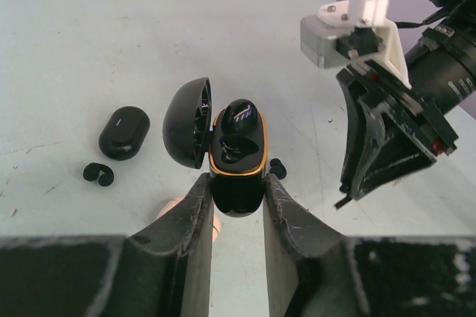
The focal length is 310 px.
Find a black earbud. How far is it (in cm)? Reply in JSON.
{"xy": [91, 172], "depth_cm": 28.3}
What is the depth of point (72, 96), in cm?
34.2
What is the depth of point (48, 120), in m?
0.313
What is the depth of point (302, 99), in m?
0.479
